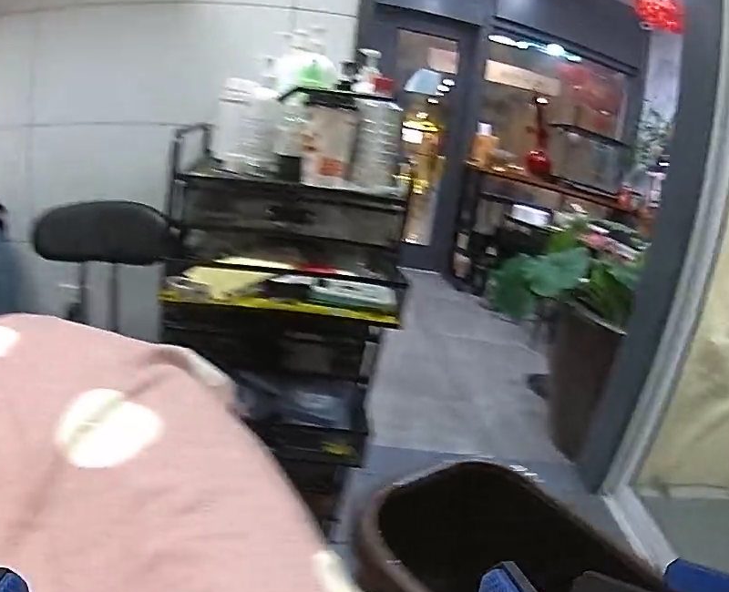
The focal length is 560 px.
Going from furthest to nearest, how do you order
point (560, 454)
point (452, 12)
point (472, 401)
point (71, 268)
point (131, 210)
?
point (452, 12)
point (472, 401)
point (560, 454)
point (71, 268)
point (131, 210)

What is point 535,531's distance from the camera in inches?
18.30

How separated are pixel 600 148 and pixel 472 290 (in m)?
1.69

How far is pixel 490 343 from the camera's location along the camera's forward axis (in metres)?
3.19

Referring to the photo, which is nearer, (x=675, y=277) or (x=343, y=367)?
(x=343, y=367)

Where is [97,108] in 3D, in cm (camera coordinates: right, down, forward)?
(-58.6, -46.2, 114.8)

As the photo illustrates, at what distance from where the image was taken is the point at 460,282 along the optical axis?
4.35 metres

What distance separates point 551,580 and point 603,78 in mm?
4830

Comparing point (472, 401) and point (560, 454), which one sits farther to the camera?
point (472, 401)

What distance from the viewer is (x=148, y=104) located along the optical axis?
116.4 cm

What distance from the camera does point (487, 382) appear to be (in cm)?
265.2

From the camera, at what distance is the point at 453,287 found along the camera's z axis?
4.25 metres

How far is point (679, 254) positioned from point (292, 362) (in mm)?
1185

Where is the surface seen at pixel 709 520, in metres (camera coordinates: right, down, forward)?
(1.187, 0.647, 1.501)

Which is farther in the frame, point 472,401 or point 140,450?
point 472,401

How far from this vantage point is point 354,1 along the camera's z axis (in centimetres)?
115.5

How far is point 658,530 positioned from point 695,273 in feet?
2.43

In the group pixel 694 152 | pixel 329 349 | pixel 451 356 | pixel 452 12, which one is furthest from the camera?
pixel 452 12

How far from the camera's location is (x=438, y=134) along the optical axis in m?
4.37

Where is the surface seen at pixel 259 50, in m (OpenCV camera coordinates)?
(-0.208, -0.561, 1.164)

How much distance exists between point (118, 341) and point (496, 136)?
14.224ft

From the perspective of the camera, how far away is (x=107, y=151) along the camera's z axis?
118.3cm

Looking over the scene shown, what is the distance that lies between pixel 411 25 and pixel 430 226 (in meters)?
1.66
